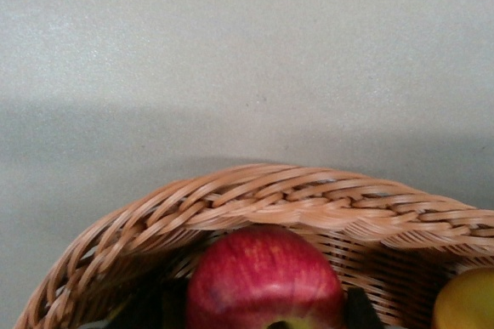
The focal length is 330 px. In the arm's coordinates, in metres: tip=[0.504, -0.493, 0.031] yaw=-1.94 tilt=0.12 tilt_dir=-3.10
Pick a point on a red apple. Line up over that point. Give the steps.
Red apple: at (264, 308)
Going straight down, the gripper lands at: (254, 307)
Error right in the image ~ 0.005 m
Error up in the image ~ 0.022 m
Image right, in the arm's axes = (cos(yaw), sin(yaw)) = (cos(-1.94), sin(-1.94)) = (-0.361, -0.933)
Image up, in the arm's axes = (-sin(yaw), cos(yaw)) = (0.933, -0.361)
Move = error right * image right + error up * image up = 0.005 * (-0.361, -0.933) + 0.022 * (0.933, -0.361) = (0.019, -0.013) m
Goal = tip + move = (0.504, -0.493) + (0.019, -0.013) = (0.523, -0.506) m
Length of the move = sqrt(0.019**2 + (-0.013)**2) = 0.023 m
Lined up already (within 0.02 m)? 0.023 >= 0.02, so no
